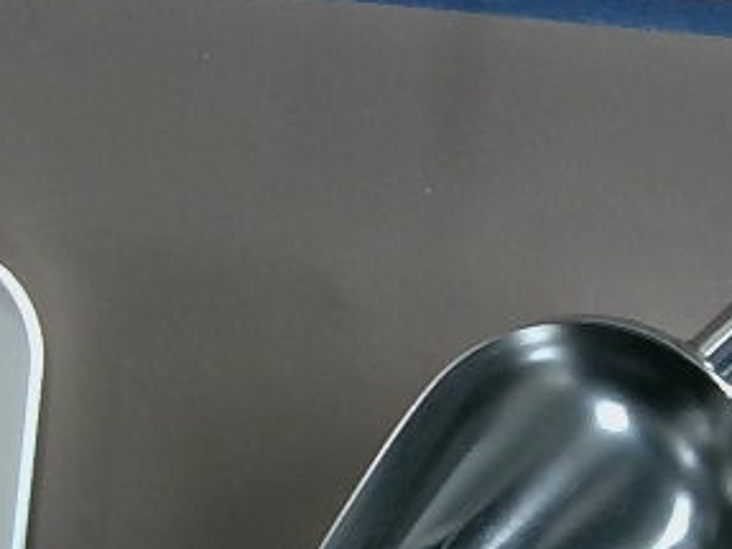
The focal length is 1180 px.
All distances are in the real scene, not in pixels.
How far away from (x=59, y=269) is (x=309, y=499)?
4.01 inches

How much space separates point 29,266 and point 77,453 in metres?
0.058

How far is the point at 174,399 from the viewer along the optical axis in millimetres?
354

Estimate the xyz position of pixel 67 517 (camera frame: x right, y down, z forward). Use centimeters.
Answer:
(-9.1, 7.4, 36.0)

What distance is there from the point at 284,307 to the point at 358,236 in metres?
0.030

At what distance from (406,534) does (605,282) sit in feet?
0.300

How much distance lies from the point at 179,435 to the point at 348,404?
5.2 centimetres

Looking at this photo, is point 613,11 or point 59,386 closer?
point 613,11

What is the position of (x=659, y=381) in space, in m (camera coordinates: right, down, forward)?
(0.073, 0.027, 0.291)

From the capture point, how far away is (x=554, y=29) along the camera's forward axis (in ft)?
1.104

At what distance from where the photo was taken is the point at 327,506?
1.140 ft

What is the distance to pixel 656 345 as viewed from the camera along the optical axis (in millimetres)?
286

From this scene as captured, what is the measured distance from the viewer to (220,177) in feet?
1.155

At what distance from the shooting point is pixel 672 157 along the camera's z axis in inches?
13.04

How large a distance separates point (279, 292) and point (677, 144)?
0.399 feet

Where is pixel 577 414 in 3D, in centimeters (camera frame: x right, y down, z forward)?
(5.4, 3.6, 29.9)

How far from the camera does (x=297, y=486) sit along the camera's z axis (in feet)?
1.144

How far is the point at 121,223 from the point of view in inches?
14.04

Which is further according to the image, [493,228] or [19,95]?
[19,95]

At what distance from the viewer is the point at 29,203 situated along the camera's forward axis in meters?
0.361
